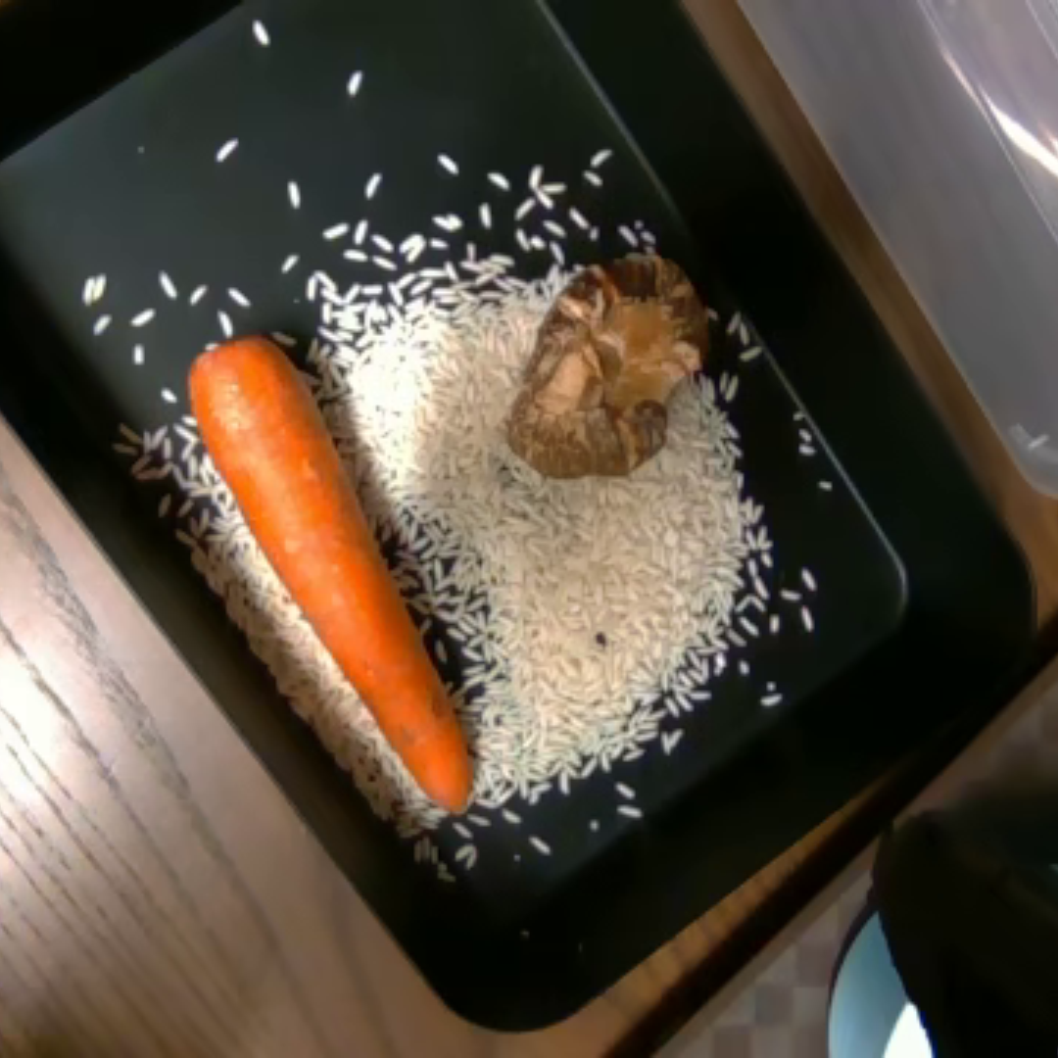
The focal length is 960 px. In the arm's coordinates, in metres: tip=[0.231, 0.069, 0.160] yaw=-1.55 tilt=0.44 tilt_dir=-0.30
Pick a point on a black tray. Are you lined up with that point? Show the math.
Black tray: at (19, 201)
Where the gripper would land: (344, 644)
Gap right in the image ≈ -0.084 m
Gap up in the image ≈ 0.113 m
Image right, in the arm's axes = (cos(yaw), sin(yaw)) = (cos(-1.55), sin(-1.55)) = (0.021, -1.000)
Image up, in the arm's axes = (-sin(yaw), cos(yaw)) = (1.000, 0.021)
Move = gap right × image right + gap up × image up = -0.084 × (0.021, -1.000) + 0.113 × (1.000, 0.021) = (0.111, 0.086) m
Goal = tip + move = (0.231, 0.069) + (0.111, 0.086) = (0.342, 0.155) m
Distance to move = √(0.111² + 0.086²) = 0.140 m
Lined up (within 0.02 m)? 0.140 ≥ 0.02, so no
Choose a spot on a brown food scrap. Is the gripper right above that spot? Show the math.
Brown food scrap: at (618, 351)
Where the gripper would land: (344, 644)
Gap right in the image ≈ 0.070 m
Gap up in the image ≈ 0.075 m
Image right, in the arm's axes = (cos(yaw), sin(yaw)) = (cos(-1.55), sin(-1.55)) = (0.021, -1.000)
Image up, in the arm's axes = (-sin(yaw), cos(yaw)) = (1.000, 0.021)
Move = gap right × image right + gap up × image up = 0.070 × (0.021, -1.000) + 0.075 × (1.000, 0.021) = (0.076, -0.068) m
Goal = tip + move = (0.231, 0.069) + (0.076, -0.068) = (0.307, 0.001) m
Distance to move = √(0.076² + (-0.068)²) = 0.102 m
Lined up (within 0.02 m)? 0.102 ≥ 0.02, so no
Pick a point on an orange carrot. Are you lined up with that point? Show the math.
Orange carrot: at (254, 407)
Where the gripper would land: (344, 644)
Gap right in the image ≈ -0.022 m
Gap up in the image ≈ 0.057 m
Image right, in the arm's axes = (cos(yaw), sin(yaw)) = (cos(-1.55), sin(-1.55)) = (0.021, -1.000)
Image up, in the arm's axes = (-sin(yaw), cos(yaw)) = (1.000, 0.021)
Move = gap right × image right + gap up × image up = -0.022 × (0.021, -1.000) + 0.057 × (1.000, 0.021) = (0.057, 0.023) m
Goal = tip + move = (0.231, 0.069) + (0.057, 0.023) = (0.288, 0.092) m
Distance to move = √(0.057² + 0.023²) = 0.061 m
Lined up (within 0.02 m)? 0.061 ≥ 0.02, so no
